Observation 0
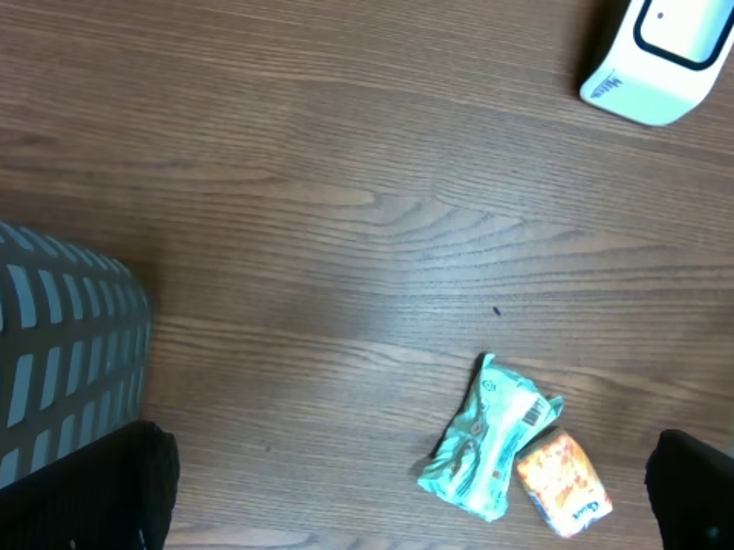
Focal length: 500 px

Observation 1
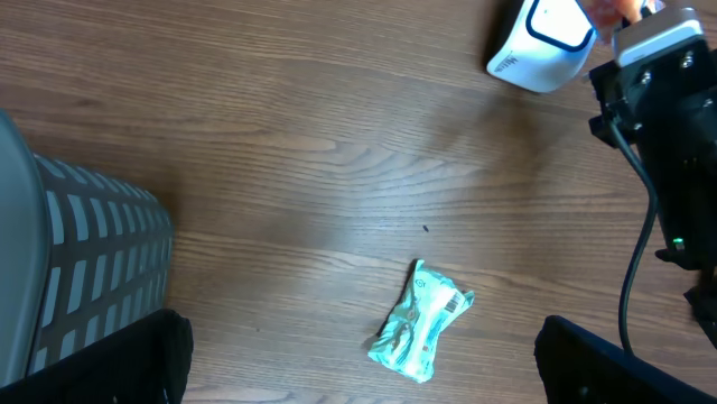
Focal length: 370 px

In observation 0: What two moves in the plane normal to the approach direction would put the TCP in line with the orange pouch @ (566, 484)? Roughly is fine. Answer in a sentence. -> Go 0.13 m to the right and 0.26 m down.
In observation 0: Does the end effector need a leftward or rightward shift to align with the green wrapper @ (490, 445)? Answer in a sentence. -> I'm going with right.
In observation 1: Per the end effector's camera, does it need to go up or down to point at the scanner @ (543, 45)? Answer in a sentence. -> I'd say up.
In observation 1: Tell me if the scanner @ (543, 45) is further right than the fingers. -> yep
